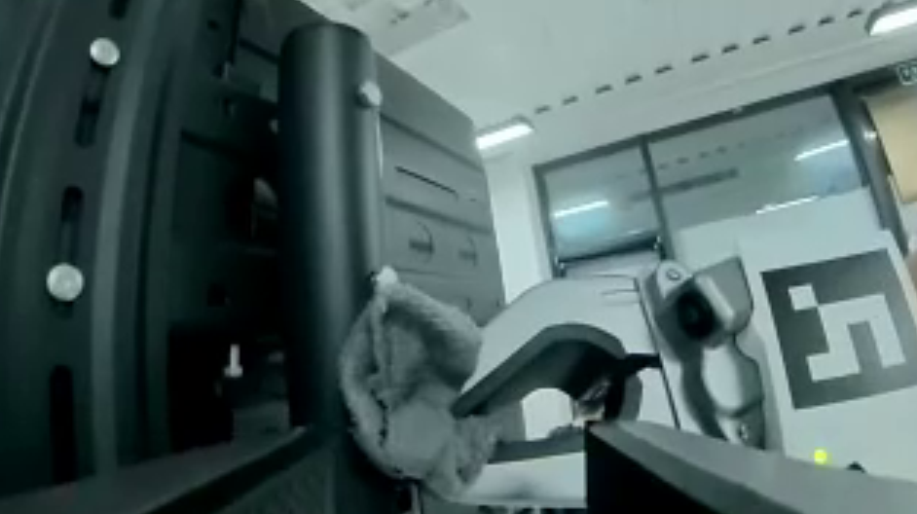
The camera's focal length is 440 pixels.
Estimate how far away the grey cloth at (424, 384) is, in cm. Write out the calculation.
Physical span ≈ 5.8 cm
Edges: (380, 469), (462, 315)
Span in pixels = √((462 − 380)² + (469 − 315)²) = 174 px
Depth = focal length × physical span / span in pixels = 440 × 5.8 / 174 = 14.7 cm
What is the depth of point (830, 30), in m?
2.558
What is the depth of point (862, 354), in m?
0.114
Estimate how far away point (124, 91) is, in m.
0.147
